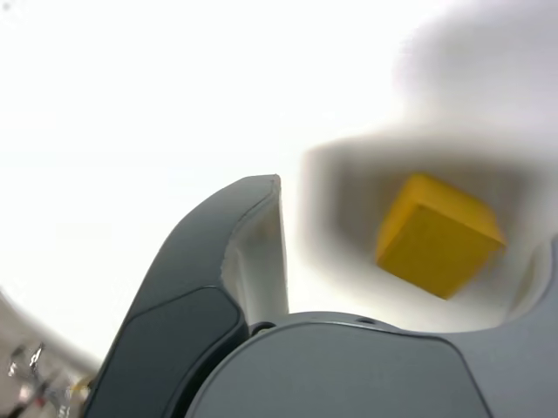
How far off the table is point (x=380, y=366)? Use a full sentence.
Point (x=380, y=366) is 5.7 inches above the table.
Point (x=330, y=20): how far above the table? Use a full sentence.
Point (x=330, y=20) is 0.0 inches above the table.
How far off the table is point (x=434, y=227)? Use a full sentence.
Point (x=434, y=227) is 1.7 inches above the table.
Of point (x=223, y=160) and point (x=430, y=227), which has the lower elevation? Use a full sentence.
Of point (x=223, y=160) and point (x=430, y=227), point (x=223, y=160) is lower.
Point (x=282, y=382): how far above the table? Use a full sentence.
Relative to the table, the height of point (x=282, y=382) is 5.9 inches.
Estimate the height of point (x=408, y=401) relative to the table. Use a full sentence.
Measured up from the table, point (x=408, y=401) is at 5.9 inches.
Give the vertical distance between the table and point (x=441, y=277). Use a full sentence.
Point (x=441, y=277) is 1.7 inches above the table.
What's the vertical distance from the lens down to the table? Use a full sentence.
The camera is 7.2 inches above the table.
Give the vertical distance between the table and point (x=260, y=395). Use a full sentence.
Measured up from the table, point (x=260, y=395) is at 6.0 inches.
